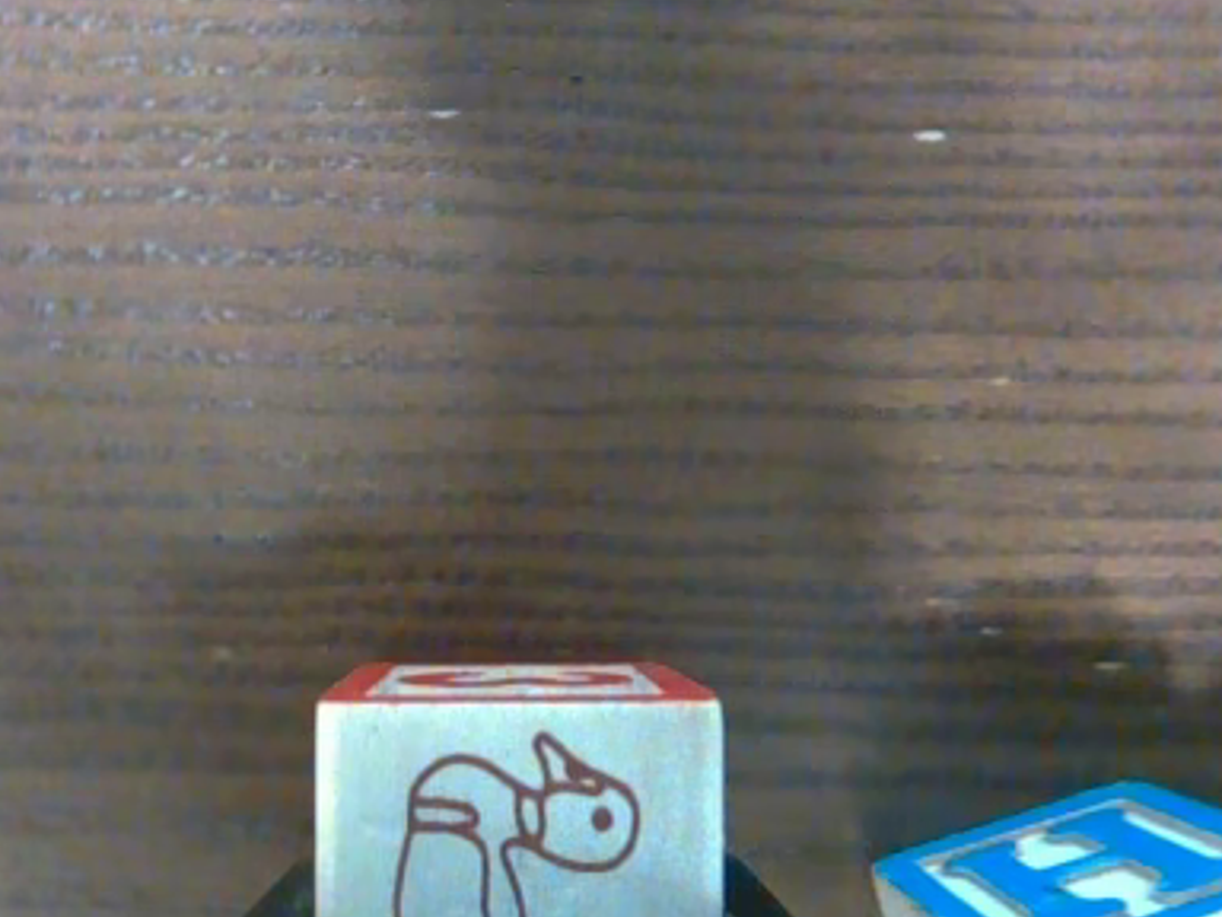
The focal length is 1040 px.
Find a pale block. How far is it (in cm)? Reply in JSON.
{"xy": [517, 781], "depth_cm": 7.6}
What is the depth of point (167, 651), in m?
0.102
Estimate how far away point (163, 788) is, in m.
0.102
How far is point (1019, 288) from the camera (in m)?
0.109
